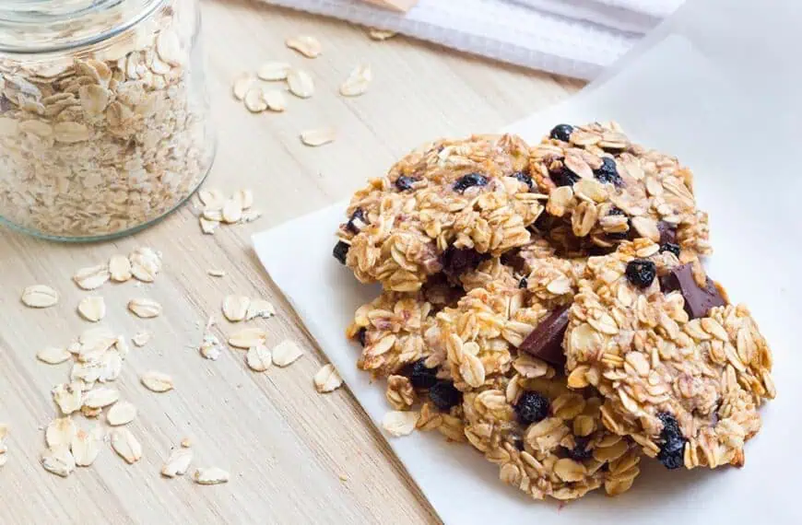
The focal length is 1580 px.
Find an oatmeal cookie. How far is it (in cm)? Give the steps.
Location: (667, 356)
Edges: (592, 257), (743, 461)
Apparent size = √((743 − 592)² + (461 − 257)²) = 254 px
Physical size ≈ 7.0 cm
Depth = focal length × physical size ÷ apparent size = 1580 × 7.0 ÷ 254 = 43.5 cm
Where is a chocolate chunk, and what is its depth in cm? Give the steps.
Location: (692, 291)
Edges: (667, 274), (724, 305)
Apparent size = √((724 − 667)² + (305 − 274)²) = 65 px
Physical size ≈ 1.8 cm
Depth = focal length × physical size ÷ apparent size = 1580 × 1.8 ÷ 65 = 43.8 cm
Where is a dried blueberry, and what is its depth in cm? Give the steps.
Location: (671, 442)
Edges: (666, 412), (674, 468)
Apparent size = √((674 − 666)² + (468 − 412)²) = 57 px
Physical size ≈ 1.5 cm
Depth = focal length × physical size ÷ apparent size = 1580 × 1.5 ÷ 57 = 41.6 cm
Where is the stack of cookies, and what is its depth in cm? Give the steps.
Location: (555, 310)
Edges: (356, 192), (758, 428)
Apparent size = √((758 − 356)² + (428 − 192)²) = 466 px
Physical size ≈ 13.4 cm
Depth = focal length × physical size ÷ apparent size = 1580 × 13.4 ÷ 466 = 45.4 cm
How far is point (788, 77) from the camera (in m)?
0.518
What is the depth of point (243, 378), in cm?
48.2
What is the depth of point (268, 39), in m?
0.577
